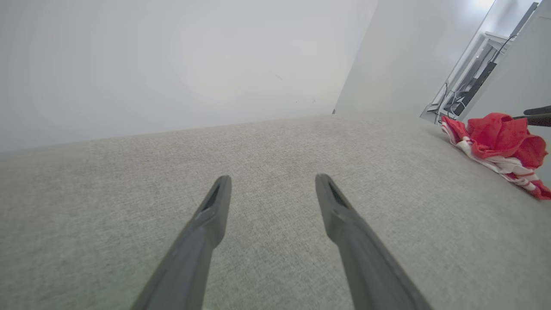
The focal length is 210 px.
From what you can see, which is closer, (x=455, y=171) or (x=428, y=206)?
(x=428, y=206)

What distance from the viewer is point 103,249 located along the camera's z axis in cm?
11.1

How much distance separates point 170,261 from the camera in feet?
0.20

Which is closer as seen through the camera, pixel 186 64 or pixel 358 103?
pixel 186 64

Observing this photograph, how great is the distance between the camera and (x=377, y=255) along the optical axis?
0.200 feet

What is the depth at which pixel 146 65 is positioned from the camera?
0.31 metres

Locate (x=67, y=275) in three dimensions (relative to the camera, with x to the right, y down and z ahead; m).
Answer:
(-0.101, 0.063, 0.098)

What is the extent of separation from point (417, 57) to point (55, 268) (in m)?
1.18

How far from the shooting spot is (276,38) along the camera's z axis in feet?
1.37

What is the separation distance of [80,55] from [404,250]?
41.0 centimetres

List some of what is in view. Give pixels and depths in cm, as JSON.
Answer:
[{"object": "white wall", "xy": [172, 65], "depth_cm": 33.5}, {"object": "garment", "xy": [499, 137], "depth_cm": 32.2}]

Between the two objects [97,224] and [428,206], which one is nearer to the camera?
[97,224]

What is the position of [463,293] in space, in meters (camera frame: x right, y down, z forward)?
(0.126, 0.096, 0.130)

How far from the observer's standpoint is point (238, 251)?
12.5cm

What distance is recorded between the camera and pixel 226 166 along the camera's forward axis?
0.614 feet

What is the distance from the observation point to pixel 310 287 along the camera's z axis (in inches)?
4.54

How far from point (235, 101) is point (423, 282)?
40.2cm
